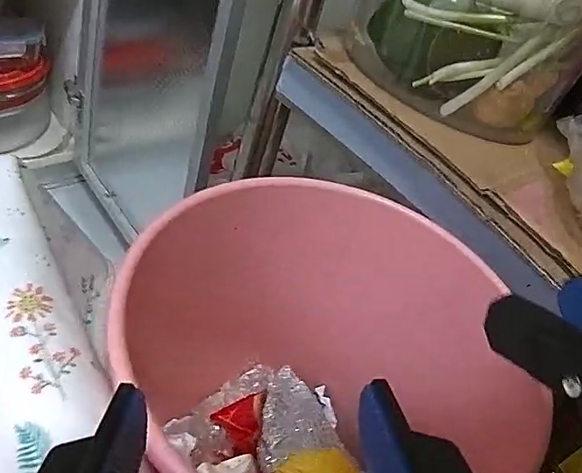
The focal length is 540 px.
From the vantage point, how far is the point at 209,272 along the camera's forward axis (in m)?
0.31

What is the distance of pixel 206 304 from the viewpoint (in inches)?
12.64

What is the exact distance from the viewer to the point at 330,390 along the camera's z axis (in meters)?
0.42

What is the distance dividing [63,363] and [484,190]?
26.7 centimetres

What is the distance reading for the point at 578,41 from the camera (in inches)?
13.25

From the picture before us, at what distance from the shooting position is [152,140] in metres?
0.71

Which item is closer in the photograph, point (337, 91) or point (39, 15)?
point (337, 91)

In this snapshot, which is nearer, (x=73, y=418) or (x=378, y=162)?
(x=73, y=418)

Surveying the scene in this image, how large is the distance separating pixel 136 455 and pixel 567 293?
152 mm

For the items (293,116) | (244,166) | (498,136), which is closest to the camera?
(498,136)

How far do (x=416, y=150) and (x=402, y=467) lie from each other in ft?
0.97

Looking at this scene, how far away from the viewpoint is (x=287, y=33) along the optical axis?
0.43m

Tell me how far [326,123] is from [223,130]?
0.578ft

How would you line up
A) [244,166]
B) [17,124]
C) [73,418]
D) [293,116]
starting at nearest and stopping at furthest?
[73,418], [293,116], [244,166], [17,124]

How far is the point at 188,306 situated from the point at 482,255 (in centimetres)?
19.1

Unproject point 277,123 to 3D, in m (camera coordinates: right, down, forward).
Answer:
(-0.012, -0.105, 0.497)

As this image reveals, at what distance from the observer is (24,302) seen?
8.37 inches

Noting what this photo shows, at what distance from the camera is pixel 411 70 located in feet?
1.23

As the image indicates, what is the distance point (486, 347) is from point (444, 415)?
0.06 m

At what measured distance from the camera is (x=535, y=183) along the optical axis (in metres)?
0.36

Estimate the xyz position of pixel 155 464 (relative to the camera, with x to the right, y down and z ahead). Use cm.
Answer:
(-4.8, 8.2, 17.7)

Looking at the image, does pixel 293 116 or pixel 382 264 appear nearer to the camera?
pixel 382 264

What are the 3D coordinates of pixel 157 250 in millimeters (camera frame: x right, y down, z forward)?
(-66, 7, 261)
